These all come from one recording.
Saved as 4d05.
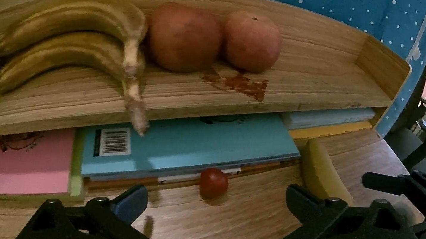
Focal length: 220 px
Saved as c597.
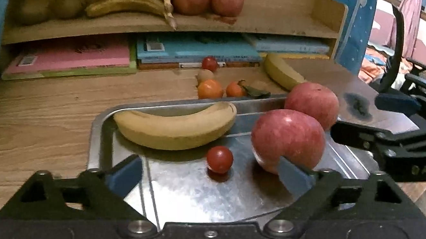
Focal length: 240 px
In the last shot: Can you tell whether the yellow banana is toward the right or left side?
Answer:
left
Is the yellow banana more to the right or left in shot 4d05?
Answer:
left
